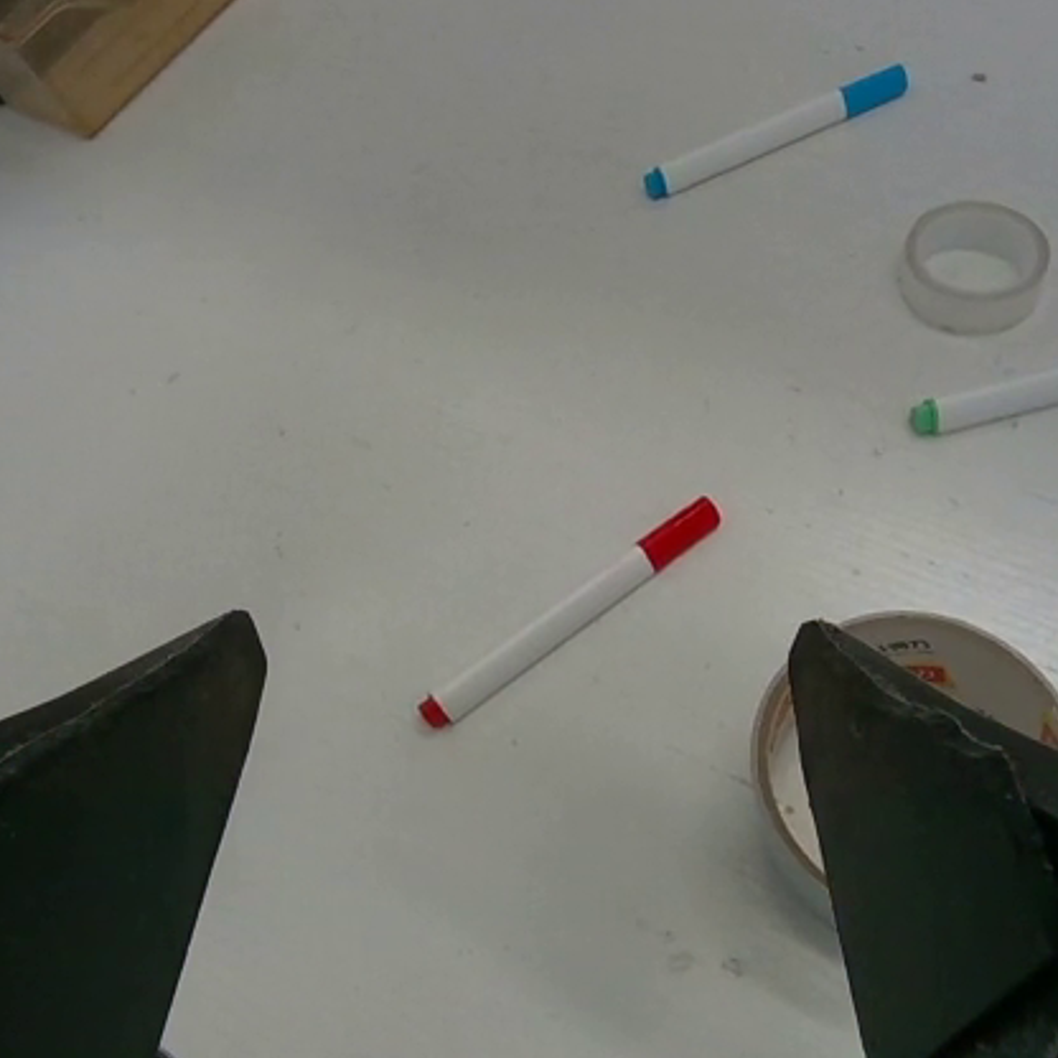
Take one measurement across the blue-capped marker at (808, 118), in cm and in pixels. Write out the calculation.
Actual size ≈ 12.3 cm
Edge pixels: (647, 188), (906, 76)
Apparent size = √((906 - 647)² + (188 - 76)²) = 282 px
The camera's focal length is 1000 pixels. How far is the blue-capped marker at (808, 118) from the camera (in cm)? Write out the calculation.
Depth = focal length × actual size / apparent size = 1000 × 12.3 / 282 = 43.6 cm
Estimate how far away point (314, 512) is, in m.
0.391
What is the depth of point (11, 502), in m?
0.424
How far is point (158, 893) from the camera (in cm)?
11.3
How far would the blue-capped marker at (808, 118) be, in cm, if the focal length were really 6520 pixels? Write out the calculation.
Depth = focal length × actual size / apparent size = 6520 × 12.3 / 282 = 284.4 cm
